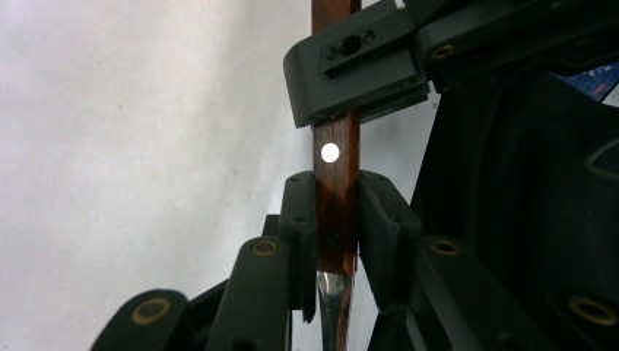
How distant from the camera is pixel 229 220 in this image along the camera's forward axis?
0.476 feet

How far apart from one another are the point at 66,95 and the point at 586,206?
0.935 feet

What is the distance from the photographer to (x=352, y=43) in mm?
75

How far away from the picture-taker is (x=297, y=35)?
151mm

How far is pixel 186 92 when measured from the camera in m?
0.142

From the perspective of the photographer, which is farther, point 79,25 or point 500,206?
point 500,206

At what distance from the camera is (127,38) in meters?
0.137

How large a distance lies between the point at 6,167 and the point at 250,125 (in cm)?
10.0

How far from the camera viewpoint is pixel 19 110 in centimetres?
12.9

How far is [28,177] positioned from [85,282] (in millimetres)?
50

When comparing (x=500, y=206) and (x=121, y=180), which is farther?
(x=500, y=206)

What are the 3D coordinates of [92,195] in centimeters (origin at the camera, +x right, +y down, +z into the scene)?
(-9.3, 0.8, 13.4)

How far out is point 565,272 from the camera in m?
0.193

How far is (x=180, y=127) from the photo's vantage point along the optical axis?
141 millimetres

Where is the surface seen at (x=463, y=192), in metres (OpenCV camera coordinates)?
(0.106, 0.011, 0.217)

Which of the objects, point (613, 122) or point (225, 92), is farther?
point (613, 122)

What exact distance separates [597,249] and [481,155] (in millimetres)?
84

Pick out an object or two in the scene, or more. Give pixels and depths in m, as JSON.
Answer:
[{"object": "wooden-handled fork", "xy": [336, 198], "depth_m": 0.090}]
